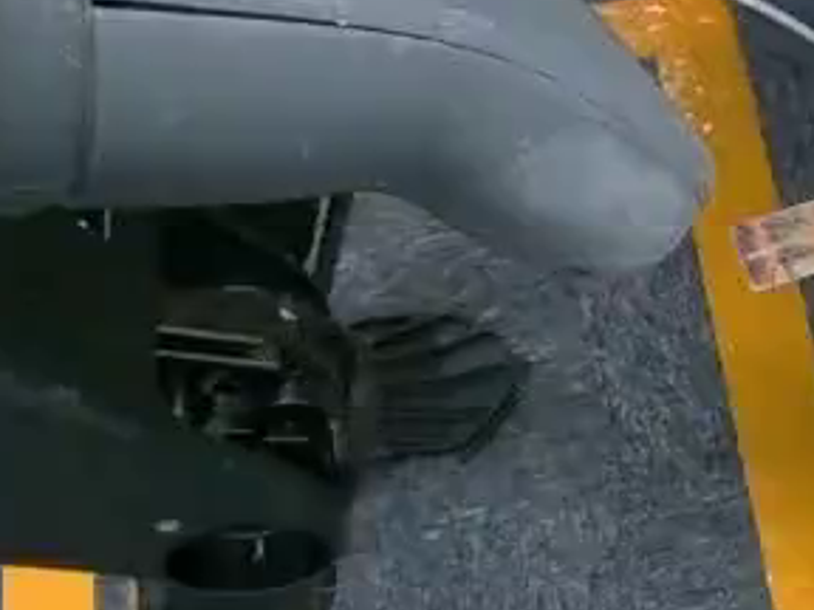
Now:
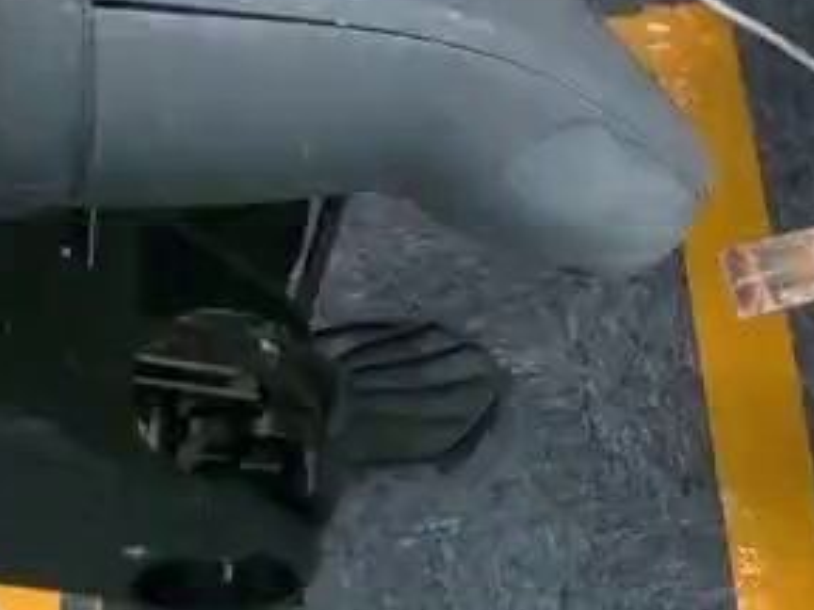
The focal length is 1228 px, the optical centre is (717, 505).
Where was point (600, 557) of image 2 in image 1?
[627, 538]
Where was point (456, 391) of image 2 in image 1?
[474, 381]
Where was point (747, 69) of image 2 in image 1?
[746, 45]
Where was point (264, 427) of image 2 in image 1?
[287, 396]
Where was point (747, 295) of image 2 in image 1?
[758, 268]
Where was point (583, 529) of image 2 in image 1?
[609, 511]
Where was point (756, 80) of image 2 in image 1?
[755, 55]
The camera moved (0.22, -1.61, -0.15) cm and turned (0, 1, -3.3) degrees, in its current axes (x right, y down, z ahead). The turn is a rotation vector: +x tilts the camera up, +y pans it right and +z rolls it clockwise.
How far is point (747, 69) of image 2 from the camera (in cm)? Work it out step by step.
Match in image 1: (746, 45)
Lens distortion: small
With the camera's turn undone = (746, 45) rotated by (0, -1, 3.3) degrees = (751, 47)
Disparity in y = 47 - 69 = -22 px
Pixels from centre = 47 - 505 = -458 px
Depth = (focal length * move down - pixels from centre * move ahead) / disparity = (1228 * (-1.61) - (-458) * (-0.15)) / (-22) = (-1977.08 - 68.7) / (-22) = -2045.78 / (-22) = 93.0 cm
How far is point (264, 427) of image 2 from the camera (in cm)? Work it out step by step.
Match in image 1: (287, 396)
Lens distortion: small
With the camera's turn undone = (287, 396) rotated by (0, -1, 3.3) degrees = (270, 370)
Disparity in y = 370 - 427 = -57 px
Pixels from centre = 370 - 505 = -135 px
Depth = (focal length * move down - pixels from centre * move ahead) / disparity = (1228 * (-1.61) - (-135) * (-0.15)) / (-57) = (-1977.08 - 20.25) / (-57) = -1997.33 / (-57) = 35.0 cm
